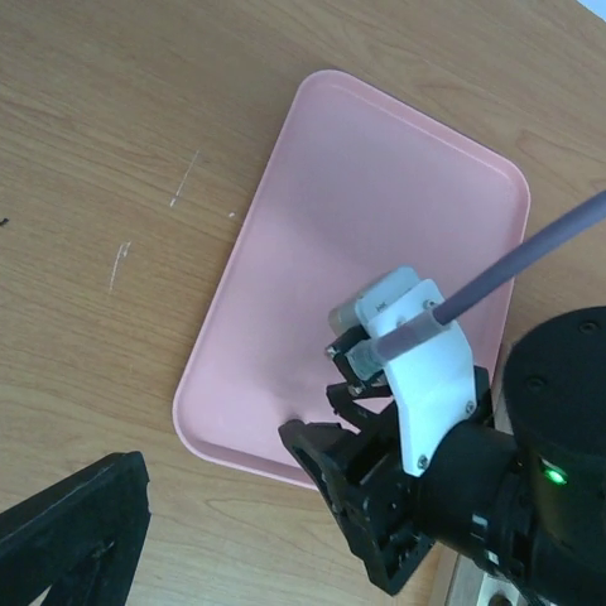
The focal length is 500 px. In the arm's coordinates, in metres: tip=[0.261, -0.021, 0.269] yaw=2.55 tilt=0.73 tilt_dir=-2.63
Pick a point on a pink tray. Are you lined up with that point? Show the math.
Pink tray: pixel (370, 190)
Going straight down, the gripper lands at: (234, 431)
Offset right in the image: about 0.094 m
Offset up in the image: about 0.186 m
Image right, in the arm's axes = (cos(yaw), sin(yaw)) = (cos(2.55), sin(2.55)) = (-0.830, 0.558)
Image up, in the arm's axes = (-sin(yaw), cos(yaw)) = (-0.558, -0.830)
Move = offset right * image right + offset up * image up = 0.094 * (-0.830, 0.558) + 0.186 * (-0.558, -0.830) = (-0.182, -0.102) m
New position = tip + move = (0.261, -0.021) + (-0.182, -0.102) = (0.079, -0.123) m
Distance to move = sqrt((-0.182)^2 + (-0.102)^2) = 0.209 m
Lined up (within 0.02 m)? 0.209 >= 0.02, so no
